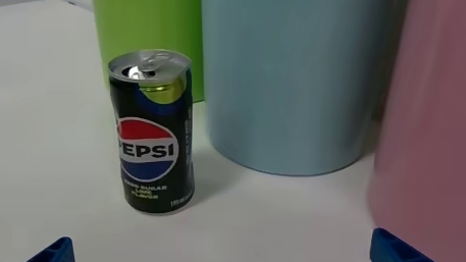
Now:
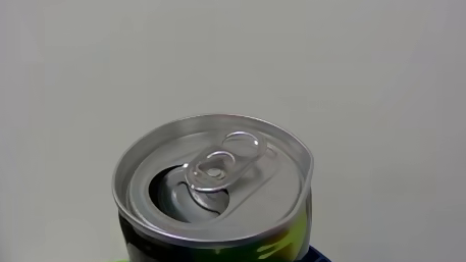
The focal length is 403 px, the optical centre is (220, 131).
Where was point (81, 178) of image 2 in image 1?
out of view
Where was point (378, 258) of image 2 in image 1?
out of view
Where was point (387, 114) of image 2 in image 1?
out of view
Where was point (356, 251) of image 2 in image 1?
out of view
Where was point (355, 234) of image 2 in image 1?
out of view
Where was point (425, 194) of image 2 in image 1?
out of view
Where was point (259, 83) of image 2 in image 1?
out of view
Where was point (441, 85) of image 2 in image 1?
out of view
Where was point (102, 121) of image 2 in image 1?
out of view
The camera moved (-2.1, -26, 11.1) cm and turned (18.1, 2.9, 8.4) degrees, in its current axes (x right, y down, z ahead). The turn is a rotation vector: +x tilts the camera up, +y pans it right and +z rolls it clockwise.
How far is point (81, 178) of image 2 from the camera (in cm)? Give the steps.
Match in image 1: out of view, so can't triangulate
Estimated depth ~ 47.3 cm
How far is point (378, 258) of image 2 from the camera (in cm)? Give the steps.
Match in image 1: out of view, so can't triangulate
Estimated depth ~ 26.1 cm
